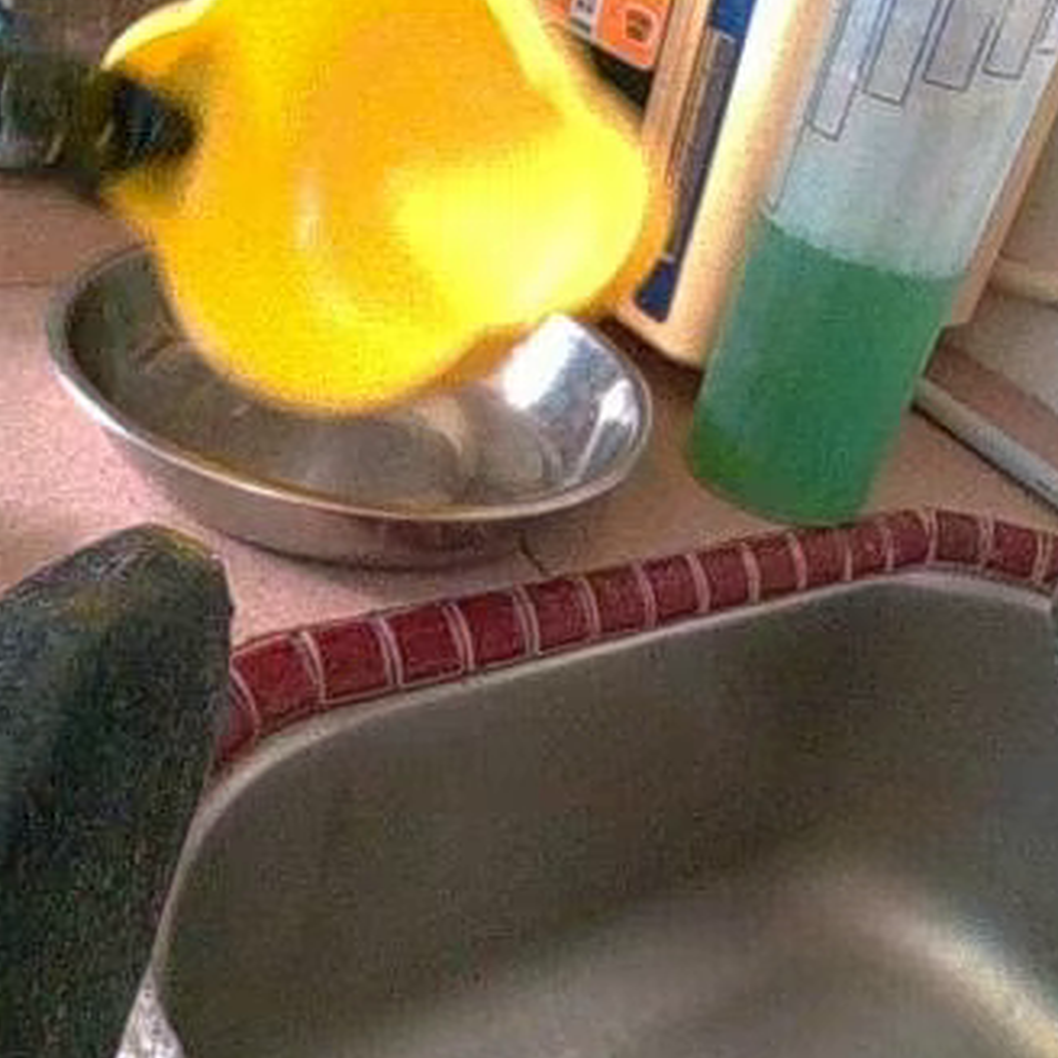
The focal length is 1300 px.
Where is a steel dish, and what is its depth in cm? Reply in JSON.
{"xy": [353, 449], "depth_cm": 37.0}
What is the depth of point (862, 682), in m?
0.41
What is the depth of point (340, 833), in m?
0.31
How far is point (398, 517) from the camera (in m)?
0.29
